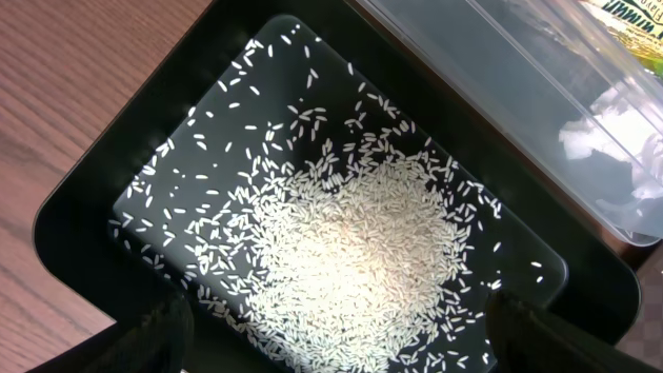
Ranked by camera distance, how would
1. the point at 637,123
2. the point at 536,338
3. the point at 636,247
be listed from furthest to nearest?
1. the point at 636,247
2. the point at 637,123
3. the point at 536,338

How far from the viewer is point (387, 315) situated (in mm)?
209

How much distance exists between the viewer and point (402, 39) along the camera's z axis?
187 millimetres

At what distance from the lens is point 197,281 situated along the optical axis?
7.92 inches

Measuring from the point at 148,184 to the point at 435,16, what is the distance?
18.5 centimetres

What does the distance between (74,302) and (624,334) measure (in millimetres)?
310

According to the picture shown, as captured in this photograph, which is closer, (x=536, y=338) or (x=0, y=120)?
(x=536, y=338)

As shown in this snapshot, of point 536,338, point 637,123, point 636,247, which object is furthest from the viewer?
point 636,247

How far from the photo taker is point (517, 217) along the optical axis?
0.210 metres

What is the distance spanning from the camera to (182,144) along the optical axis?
19.5cm

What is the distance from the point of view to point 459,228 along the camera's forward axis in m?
0.208

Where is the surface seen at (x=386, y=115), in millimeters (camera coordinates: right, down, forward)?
(32, -41, 200)

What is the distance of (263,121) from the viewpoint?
196mm

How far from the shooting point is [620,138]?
188 millimetres

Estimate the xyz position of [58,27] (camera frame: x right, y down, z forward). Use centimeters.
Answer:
(-15.1, -8.7, 18.9)

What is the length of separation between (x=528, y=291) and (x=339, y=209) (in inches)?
5.25

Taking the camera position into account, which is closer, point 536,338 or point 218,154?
point 536,338

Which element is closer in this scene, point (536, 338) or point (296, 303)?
point (536, 338)

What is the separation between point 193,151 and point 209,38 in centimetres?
6.2

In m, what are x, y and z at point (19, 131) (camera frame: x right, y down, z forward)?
(-0.174, -0.031, 0.192)

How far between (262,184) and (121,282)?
0.096 meters

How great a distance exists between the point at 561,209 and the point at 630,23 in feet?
0.385

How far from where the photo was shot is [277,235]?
201 mm
